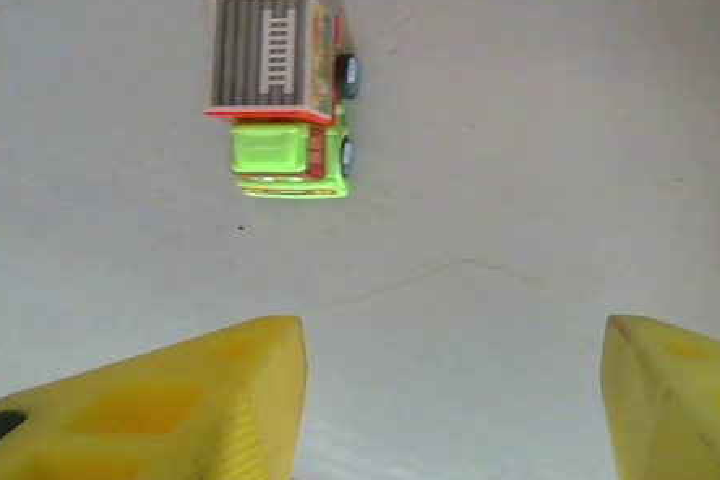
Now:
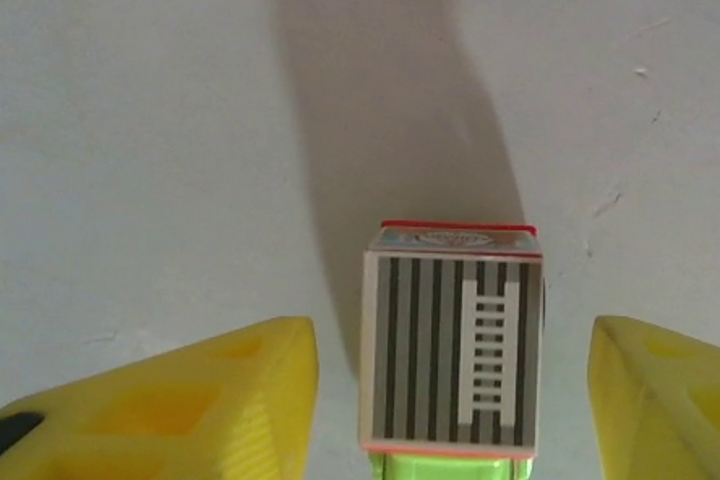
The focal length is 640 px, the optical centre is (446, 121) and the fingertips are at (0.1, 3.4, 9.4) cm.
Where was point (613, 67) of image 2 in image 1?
out of view
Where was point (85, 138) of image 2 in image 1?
[71, 2]
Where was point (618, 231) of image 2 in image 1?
[412, 36]
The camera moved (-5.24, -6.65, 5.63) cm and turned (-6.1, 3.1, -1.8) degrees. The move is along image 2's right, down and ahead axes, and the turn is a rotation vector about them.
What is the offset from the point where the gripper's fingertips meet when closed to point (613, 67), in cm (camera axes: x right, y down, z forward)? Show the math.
Match in image 1: out of view, so can't triangulate
Depth by eye ≈ 12.6 cm
Right of the camera = (x − centre x) × depth ÷ focal length = (613 − 446) × 12.6 ÷ 640 = 3.3 cm
Down from the camera = (y − centre y) × depth ÷ focal length = (67 − 121) × 12.6 ÷ 640 = -1.1 cm
Offset = (right, down, depth) − fingertips = (3.3, -1.1, 12.6) − (0.1, 3.4, 9.4) = (3.2, -4.5, 3.2) cm
Between the fingers? no
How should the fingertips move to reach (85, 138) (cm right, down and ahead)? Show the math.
Match in image 1: (71, 2)
Lens distortion: small
Without the rotation = (71, 2) rotated by (6.1, -3.1, 1.8) degrees = (17, -89)
Shift in y = -89 − 138 = -227 px
Pixels from centre = -89 − 121 = -210 px
Depth = (focal length × move down − pixels from centre × move ahead) ÷ shift = (640 × (-6.65) − (-210) × 5.63) ÷ (-227) = (-4256 − (-1182.3)) ÷ (-227) = -3073.7 ÷ (-227) = 13.5 cm
Right of the camera = (x − centre x) × depth ÷ focal length = (85 − 446) × 13.5 ÷ 640 = -7.6 cm
Down from the camera = (y − centre y) × depth ÷ focal length = (138 − 121) × 13.5 ÷ 640 = 0.4 cm
Offset = (right, down, depth) − fingertips = (-7.6, 0.4, 13.5) − (0.1, 3.4, 9.4) = (-7.7, -3.0, 4.1) cm
Between the fingers? no
